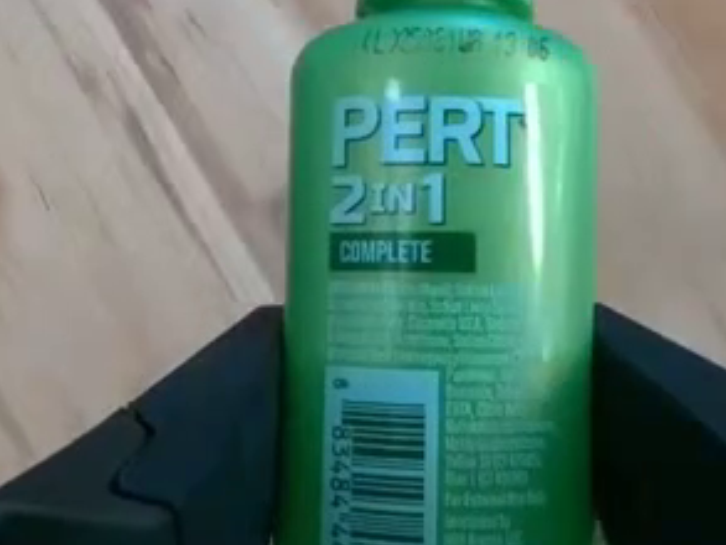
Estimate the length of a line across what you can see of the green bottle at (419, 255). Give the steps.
Actual span: about 3.3 cm
Edge pixels: (291, 250), (593, 262)
Span in pixels = sqrt((593 - 291)^2 + (262 - 250)^2) = 302 px
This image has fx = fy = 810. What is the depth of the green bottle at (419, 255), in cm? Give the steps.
Depth = focal length * actual span / span in pixels = 810 * 3.3 / 302 = 8.9 cm
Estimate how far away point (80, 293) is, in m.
0.238
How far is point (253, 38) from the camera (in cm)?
23.6
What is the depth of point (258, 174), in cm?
23.5
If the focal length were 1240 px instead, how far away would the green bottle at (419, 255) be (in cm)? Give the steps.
Depth = focal length * actual span / span in pixels = 1240 * 3.3 / 302 = 13.5 cm
